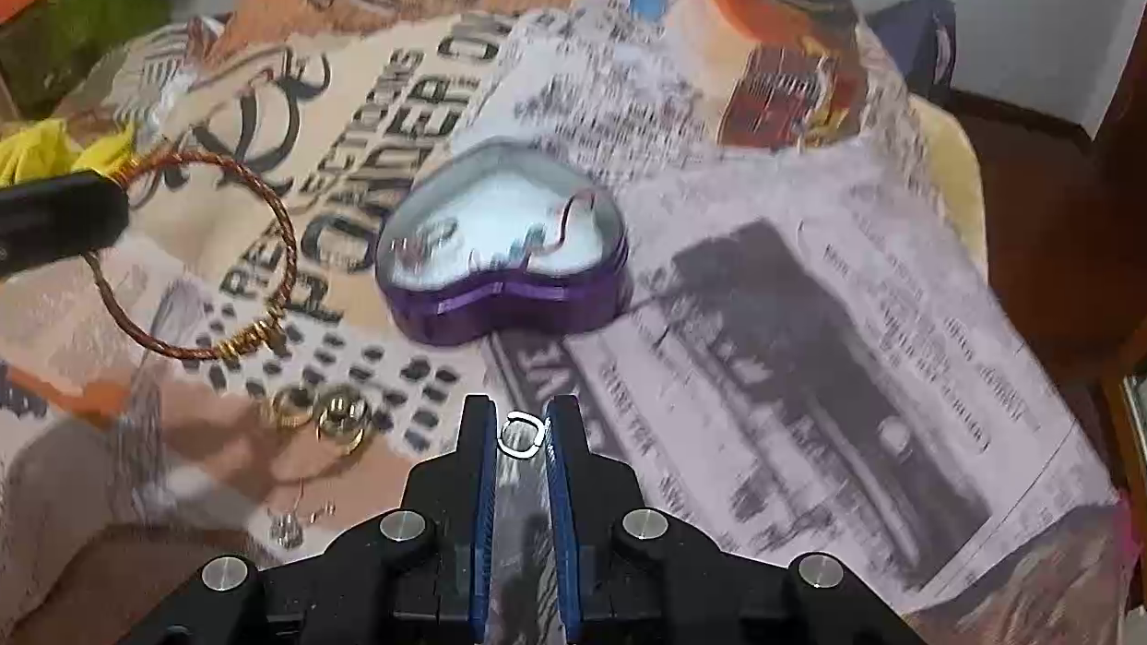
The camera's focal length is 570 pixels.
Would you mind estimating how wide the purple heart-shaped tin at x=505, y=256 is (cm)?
10.1 cm.
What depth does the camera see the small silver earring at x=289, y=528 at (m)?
0.170 m.
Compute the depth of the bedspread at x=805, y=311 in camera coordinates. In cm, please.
21.0 cm.
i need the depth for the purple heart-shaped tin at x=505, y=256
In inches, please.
9.0 in.
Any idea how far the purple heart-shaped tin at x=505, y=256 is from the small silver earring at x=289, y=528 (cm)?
13.2 cm.
